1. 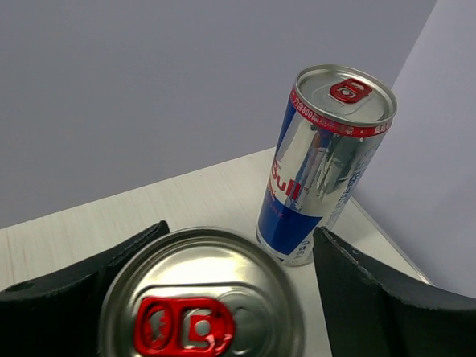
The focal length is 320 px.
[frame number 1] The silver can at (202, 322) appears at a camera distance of 92mm.
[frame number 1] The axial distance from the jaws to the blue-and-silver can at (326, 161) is 35mm.
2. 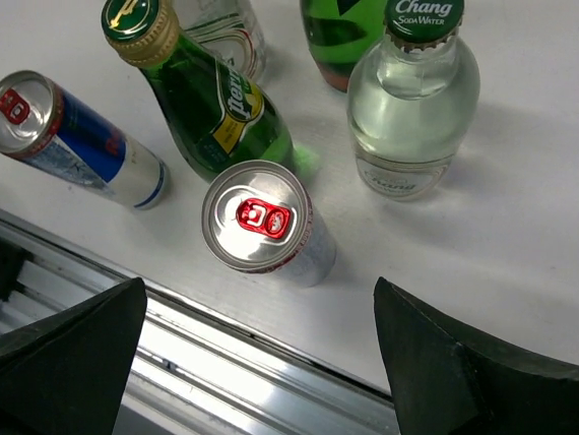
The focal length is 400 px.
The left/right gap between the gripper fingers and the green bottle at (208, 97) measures 27mm left.
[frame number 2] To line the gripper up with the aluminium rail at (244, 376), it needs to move 16mm left.
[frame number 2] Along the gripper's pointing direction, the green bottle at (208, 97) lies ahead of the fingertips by 97mm.
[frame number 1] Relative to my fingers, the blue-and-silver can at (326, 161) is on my right.
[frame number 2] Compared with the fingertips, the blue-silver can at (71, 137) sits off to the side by 115mm left.
